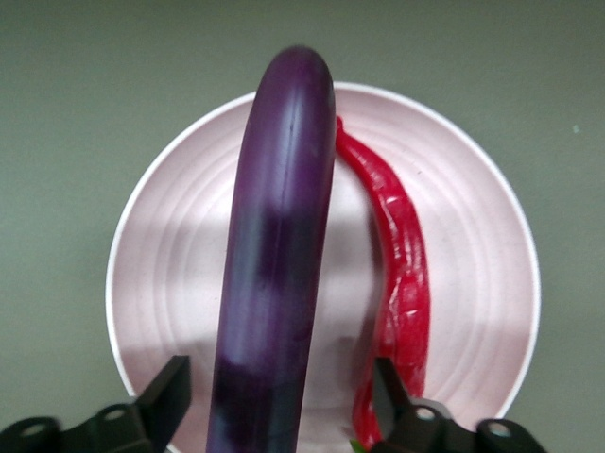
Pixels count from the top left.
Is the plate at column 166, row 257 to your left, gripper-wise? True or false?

true

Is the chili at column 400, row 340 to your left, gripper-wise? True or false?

false

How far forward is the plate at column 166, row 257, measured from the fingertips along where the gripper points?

0.019 meters

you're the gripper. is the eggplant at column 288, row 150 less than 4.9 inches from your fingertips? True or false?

true

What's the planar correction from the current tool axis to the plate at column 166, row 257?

left 0.058 meters, up 0.048 meters

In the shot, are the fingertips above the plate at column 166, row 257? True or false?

false

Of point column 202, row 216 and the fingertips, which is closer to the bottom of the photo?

the fingertips

